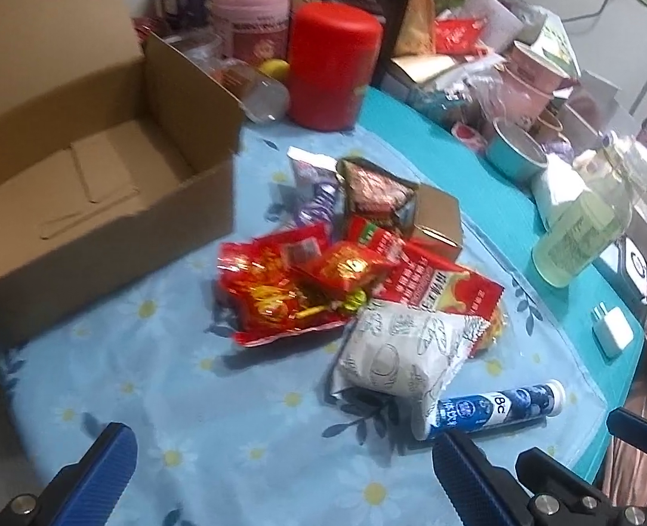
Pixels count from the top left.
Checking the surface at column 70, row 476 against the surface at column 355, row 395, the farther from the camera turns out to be the surface at column 355, row 395.
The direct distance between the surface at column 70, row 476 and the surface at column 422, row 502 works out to 0.23 m.
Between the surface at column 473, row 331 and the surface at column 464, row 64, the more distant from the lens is the surface at column 464, row 64.
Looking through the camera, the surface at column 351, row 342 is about 0.25 m away.
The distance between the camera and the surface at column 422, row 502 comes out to 0.21 m.
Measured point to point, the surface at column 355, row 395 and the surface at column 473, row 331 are 0.10 m apart.
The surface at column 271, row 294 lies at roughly 0.26 m from the camera.
